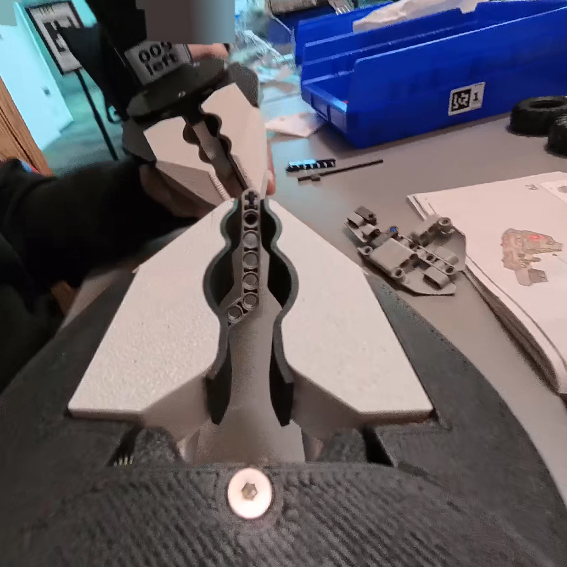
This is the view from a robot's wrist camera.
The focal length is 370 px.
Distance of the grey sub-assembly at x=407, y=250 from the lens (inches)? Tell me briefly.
Seen from the camera, the grey sub-assembly at x=407, y=250 lies at a depth of 10.1 inches.

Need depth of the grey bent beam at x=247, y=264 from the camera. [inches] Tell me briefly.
The camera is separated from the grey bent beam at x=247, y=264 by 5.7 inches.

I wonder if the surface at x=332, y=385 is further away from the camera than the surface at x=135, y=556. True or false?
True.

